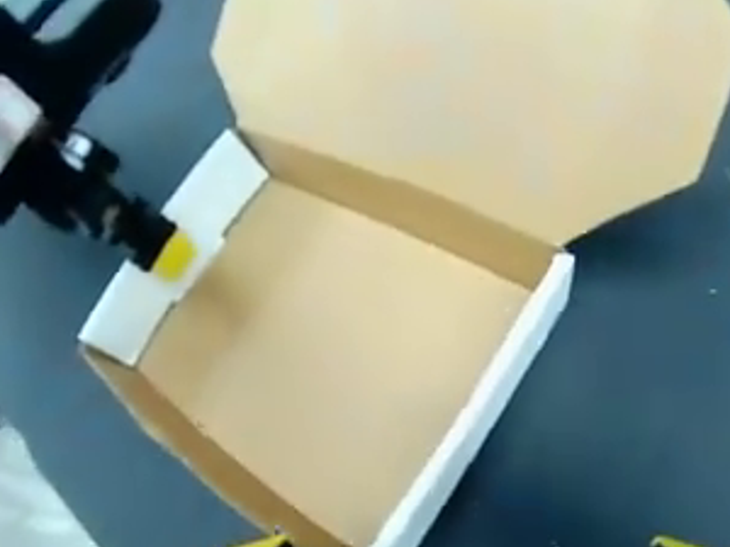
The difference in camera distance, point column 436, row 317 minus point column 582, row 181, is five centimetres.
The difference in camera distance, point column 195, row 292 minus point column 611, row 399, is nine centimetres.
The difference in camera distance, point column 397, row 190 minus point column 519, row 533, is six centimetres.
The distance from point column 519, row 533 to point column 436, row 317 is ten centimetres.
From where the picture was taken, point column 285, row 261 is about twenty-seven centimetres away.
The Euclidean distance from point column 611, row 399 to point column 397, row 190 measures thirteen centimetres.
